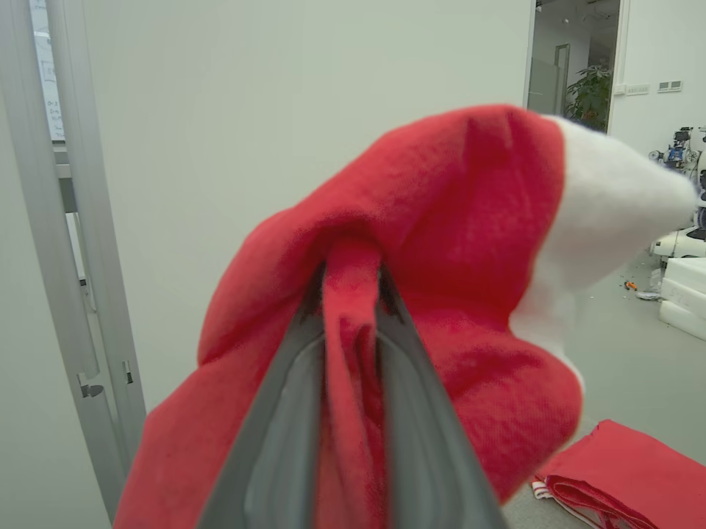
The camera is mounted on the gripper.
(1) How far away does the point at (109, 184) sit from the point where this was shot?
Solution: 414 millimeters from the camera.
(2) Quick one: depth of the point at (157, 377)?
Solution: 503 millimeters from the camera.
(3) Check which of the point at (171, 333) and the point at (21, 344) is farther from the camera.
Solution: I think the point at (171, 333).
